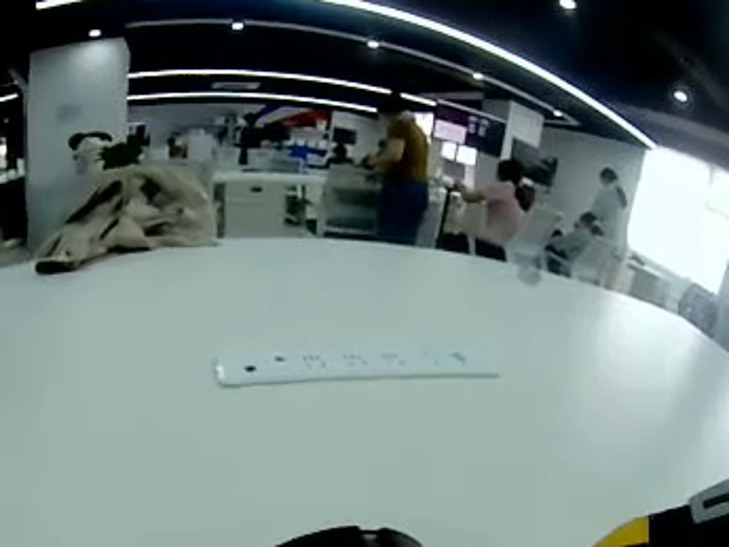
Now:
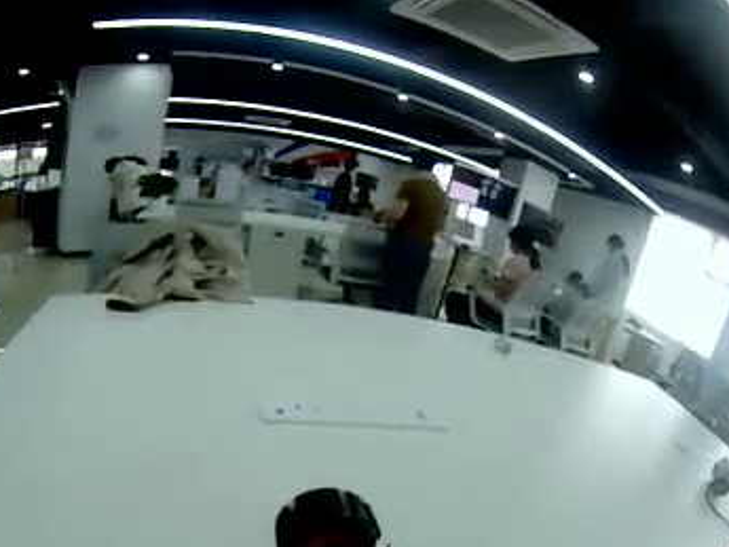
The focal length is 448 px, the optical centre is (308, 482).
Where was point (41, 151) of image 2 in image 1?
[5, 145]
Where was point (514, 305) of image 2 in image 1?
[516, 243]
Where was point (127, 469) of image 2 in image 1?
[2, 495]
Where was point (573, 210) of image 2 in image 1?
[563, 147]
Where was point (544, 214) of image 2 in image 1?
[534, 150]
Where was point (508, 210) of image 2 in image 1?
[498, 145]
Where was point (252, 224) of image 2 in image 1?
[226, 182]
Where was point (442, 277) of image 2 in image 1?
[436, 222]
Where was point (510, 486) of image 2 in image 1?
[601, 455]
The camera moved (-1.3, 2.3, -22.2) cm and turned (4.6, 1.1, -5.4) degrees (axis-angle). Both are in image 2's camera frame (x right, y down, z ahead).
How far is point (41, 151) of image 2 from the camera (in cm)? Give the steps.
Same point in image 1: (5, 145)
Lens distortion: too large to triangulate
Depth by eye ≈ 377.8 cm
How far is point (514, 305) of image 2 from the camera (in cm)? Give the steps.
Same point in image 1: (516, 243)
Lens distortion: too large to triangulate
Depth by eye ≈ 273.5 cm
